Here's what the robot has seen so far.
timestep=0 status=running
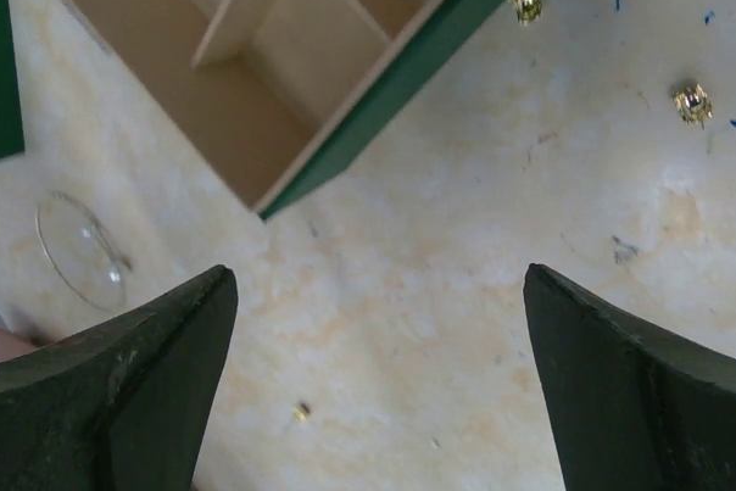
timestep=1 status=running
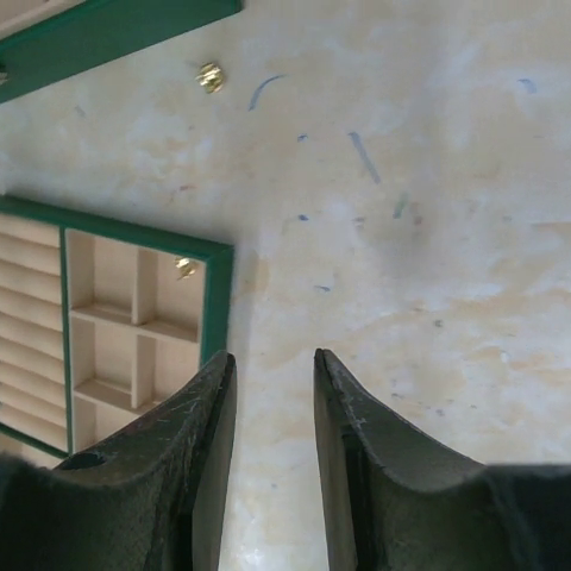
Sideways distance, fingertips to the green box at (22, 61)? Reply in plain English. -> It's 11.1 centimetres to the left.
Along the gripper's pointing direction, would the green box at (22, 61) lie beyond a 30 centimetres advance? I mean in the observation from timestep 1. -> no
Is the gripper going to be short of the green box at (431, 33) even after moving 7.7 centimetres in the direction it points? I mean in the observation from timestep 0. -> no
